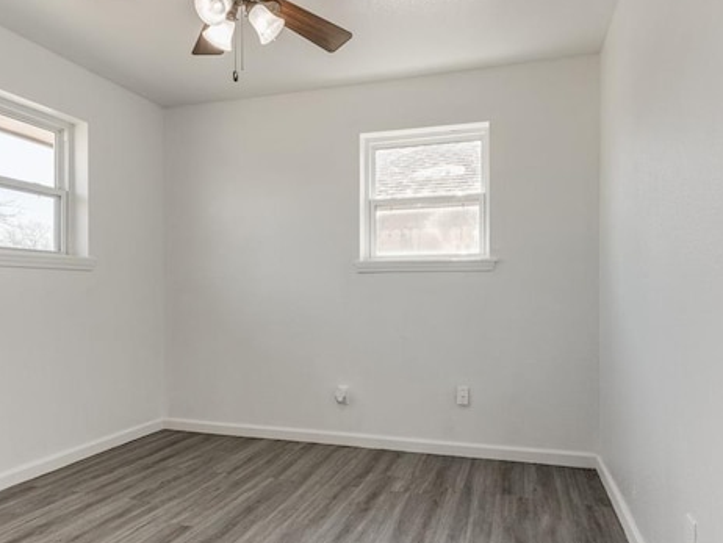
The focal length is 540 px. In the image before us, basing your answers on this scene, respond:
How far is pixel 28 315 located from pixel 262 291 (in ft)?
5.06

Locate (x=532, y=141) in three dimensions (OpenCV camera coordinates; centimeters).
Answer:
(109, -83, 354)

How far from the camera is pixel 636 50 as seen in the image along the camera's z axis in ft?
7.84

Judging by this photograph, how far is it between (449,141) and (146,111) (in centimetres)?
232

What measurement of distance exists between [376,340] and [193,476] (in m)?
1.47

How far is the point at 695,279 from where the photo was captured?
5.21ft

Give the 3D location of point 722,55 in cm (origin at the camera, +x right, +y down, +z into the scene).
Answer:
(89, -54, 139)

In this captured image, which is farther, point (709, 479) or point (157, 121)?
point (157, 121)

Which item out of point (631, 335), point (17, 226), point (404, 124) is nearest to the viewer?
point (631, 335)

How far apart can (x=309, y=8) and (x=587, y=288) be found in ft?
7.59

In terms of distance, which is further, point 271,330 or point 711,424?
point 271,330

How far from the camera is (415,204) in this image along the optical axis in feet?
12.5

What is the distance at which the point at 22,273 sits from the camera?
3.05 metres

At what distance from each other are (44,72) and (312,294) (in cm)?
220

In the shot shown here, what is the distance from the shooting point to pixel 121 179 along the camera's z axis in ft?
12.6

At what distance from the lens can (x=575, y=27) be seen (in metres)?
3.07

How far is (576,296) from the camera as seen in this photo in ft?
11.3

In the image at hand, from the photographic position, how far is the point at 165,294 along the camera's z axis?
14.1 feet

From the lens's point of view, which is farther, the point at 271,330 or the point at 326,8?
the point at 271,330

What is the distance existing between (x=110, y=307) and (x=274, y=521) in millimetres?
2033

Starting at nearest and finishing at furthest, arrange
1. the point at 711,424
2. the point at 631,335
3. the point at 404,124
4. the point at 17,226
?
the point at 711,424, the point at 631,335, the point at 17,226, the point at 404,124

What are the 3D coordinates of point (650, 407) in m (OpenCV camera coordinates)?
(1.09, 0.52, 2.11)

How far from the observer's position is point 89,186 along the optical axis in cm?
355
